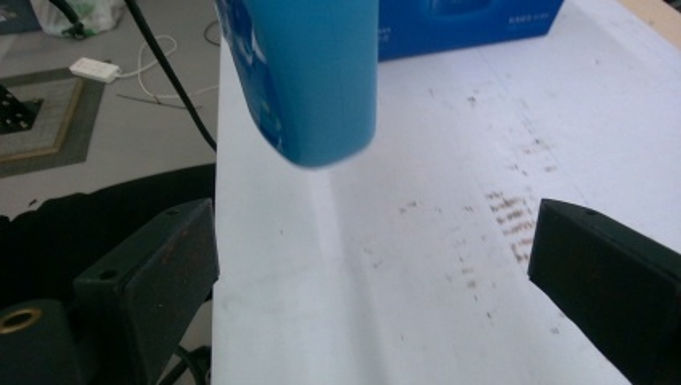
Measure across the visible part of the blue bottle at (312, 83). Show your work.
Physical size ≈ 3.7 cm
Endpoints: (241, 83), (375, 83)
Size in the image = 375 - 241 = 134 px
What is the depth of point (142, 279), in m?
0.062
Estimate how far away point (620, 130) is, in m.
0.321
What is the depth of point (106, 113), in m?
1.422
